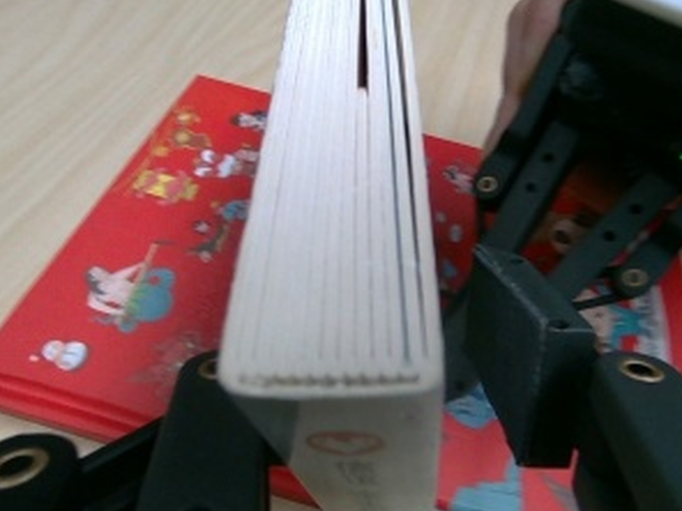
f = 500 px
greater camera distance (pixel 471,104, pixel 63,130) - Pixel 471,104.
greater camera distance (pixel 491,215, pixel 653,321) - Pixel 653,321.
greater camera distance (pixel 196,286, pixel 448,203) - Pixel 448,203.
Euclidean pixel 491,215–pixel 63,130 - 20.3 cm.
distance camera to pixel 646,311 - 19.8 cm.
